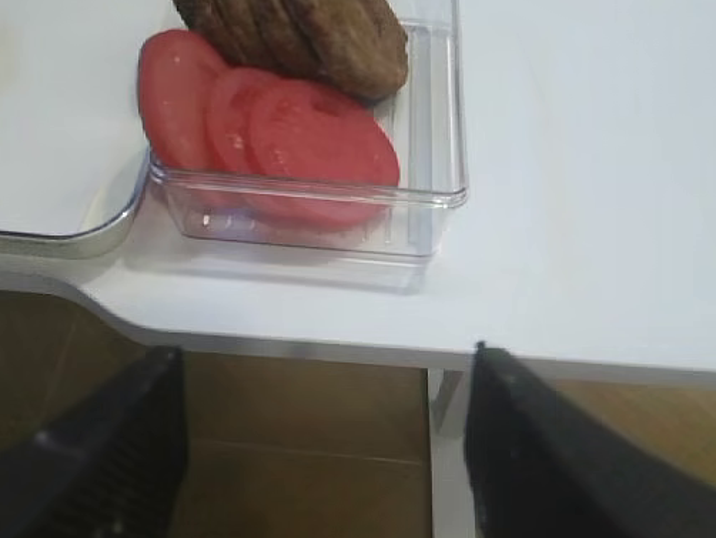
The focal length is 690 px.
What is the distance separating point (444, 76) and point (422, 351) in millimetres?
180

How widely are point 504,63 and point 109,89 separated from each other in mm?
226

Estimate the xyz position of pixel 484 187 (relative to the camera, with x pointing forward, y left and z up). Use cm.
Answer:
(35.6, -6.4, 4.1)

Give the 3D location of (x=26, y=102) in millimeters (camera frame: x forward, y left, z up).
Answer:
(361, 174, 88)

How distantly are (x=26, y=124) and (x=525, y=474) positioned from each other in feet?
1.098

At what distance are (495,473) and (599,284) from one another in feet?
0.776

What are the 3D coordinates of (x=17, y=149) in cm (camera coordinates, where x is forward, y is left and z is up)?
(34.1, 16.9, 6.0)

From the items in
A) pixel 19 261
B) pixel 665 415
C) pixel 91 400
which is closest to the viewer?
pixel 91 400

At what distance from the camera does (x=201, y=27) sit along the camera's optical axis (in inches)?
12.75

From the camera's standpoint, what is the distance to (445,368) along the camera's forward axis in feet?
1.017

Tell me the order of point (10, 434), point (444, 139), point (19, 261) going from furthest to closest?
point (10, 434), point (444, 139), point (19, 261)

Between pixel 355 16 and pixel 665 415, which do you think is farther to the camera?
pixel 665 415

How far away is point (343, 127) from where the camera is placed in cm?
33.9

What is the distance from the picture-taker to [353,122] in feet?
1.131

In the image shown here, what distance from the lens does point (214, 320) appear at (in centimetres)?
29.8

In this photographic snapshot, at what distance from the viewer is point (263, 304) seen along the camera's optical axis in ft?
1.002

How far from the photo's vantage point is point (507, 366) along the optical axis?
0.110 m

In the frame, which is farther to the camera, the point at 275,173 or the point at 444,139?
the point at 444,139

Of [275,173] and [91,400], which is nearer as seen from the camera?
[91,400]

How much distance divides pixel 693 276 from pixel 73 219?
291mm

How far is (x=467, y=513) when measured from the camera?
103.8 cm

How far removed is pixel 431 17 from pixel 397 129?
10.2 cm

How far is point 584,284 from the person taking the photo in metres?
0.327
